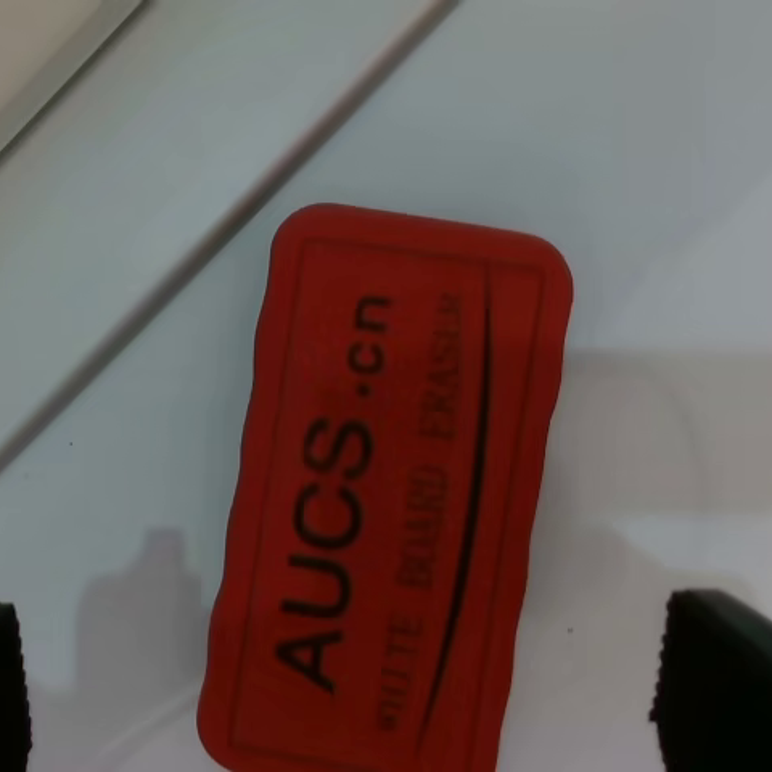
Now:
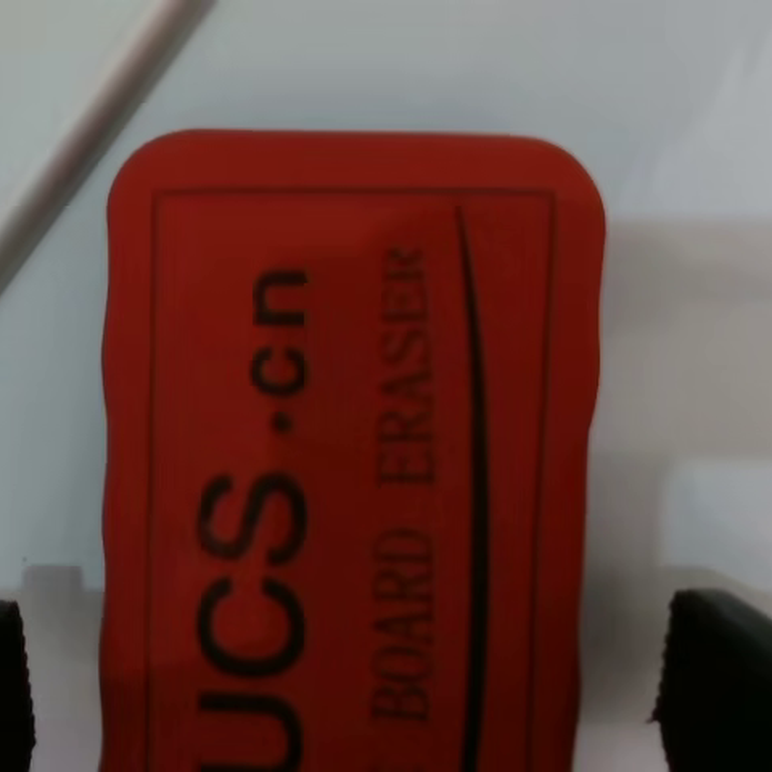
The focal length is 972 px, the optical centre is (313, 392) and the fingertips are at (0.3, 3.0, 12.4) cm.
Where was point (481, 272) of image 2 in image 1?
[496, 313]
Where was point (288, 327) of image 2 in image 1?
[375, 331]
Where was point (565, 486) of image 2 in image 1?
[531, 452]
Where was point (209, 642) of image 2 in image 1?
[300, 523]
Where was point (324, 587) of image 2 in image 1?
[377, 497]
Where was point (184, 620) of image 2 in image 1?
[286, 507]
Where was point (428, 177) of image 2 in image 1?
[470, 251]
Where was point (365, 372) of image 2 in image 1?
[419, 365]
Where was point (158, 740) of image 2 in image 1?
[259, 583]
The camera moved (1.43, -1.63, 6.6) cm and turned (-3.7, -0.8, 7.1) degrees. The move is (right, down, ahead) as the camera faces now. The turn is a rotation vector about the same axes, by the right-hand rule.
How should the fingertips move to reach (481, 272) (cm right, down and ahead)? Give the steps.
Match in image 1: (496, 313)
Lens distortion: small
Corrected for the turn = (496, 313) rotated by (3.7, 0.8, -7.1) degrees = (496, 226)
Shift in y = 226 - 272 = -46 px
Pixels from centre = 226 - 392 = -166 px
Depth = (focal length * move down - pixels from centre * move ahead) / shift = (972 * (-1.63) - (-166) * 6.6) / (-46) = (-1584.36 - (-1095.6)) / (-46) = -488.76 / (-46) = 10.6 cm
Right of the camera = (x - centre x) * depth / focal length = (481 - 313) * 10.6 / 972 = 1.8 cm
Down from the camera = (y - centre y) * depth / focal length = (272 - 392) * 10.6 / 972 = -1.3 cm
From the fingertips = (right, down, depth) - fingertips = (1.8, -1.3, 10.6) - (0.3, 3.0, 12.4) = (1.5, -4.3, -1.8) cm
Between the fingers? no
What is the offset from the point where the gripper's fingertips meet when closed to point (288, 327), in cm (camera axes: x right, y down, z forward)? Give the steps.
Match in image 1: (375, 331)
Lens distortion: small
Corrected for the turn = (375, 331) rotated by (3.7, 0.8, -7.1) degrees = (377, 260)
Shift in x = 377 - 288 = 89 px
Pixels from centre = 377 - 313 = 64 px
Depth = (focal length * move right - pixels from centre * move ahead) / shift = (972 * 1.43 - 64 * 6.6) / 89 = (1389.96 - 422.4) / 89 = 967.56 / 89 = 10.9 cm
Right of the camera = (x - centre x) * depth / focal length = (288 - 313) * 10.9 / 972 = -0.3 cm
Down from the camera = (y - centre y) * depth / focal length = (327 - 392) * 10.9 / 972 = -0.7 cm
From the fingertips = (right, down, depth) - fingertips = (-0.3, -0.7, 10.9) - (0.3, 3.0, 12.4) = (-0.6, -3.7, -1.5) cm
Between the fingers? no
